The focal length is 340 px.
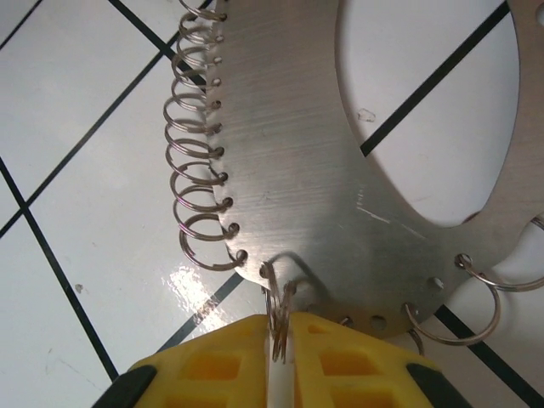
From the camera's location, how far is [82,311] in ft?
0.440

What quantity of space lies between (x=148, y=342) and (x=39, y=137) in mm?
118

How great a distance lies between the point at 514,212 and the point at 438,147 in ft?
0.091

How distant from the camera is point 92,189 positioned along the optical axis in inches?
5.76

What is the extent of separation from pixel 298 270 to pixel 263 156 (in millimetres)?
42

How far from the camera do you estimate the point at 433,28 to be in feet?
0.365

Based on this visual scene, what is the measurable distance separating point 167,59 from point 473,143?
12.5cm

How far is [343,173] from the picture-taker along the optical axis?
11.0 cm

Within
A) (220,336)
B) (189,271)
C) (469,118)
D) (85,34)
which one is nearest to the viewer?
(220,336)

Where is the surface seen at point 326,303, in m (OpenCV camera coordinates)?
(0.017, 0.029, 0.102)

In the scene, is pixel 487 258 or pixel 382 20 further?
pixel 382 20

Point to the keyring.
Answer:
(280, 316)

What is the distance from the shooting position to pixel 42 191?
0.156m

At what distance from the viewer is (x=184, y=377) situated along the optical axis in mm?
64

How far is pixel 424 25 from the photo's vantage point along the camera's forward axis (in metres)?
0.112

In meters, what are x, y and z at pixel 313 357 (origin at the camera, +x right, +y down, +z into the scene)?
(0.008, 0.030, 0.066)

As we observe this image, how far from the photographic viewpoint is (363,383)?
58 millimetres

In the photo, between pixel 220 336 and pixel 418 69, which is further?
pixel 418 69
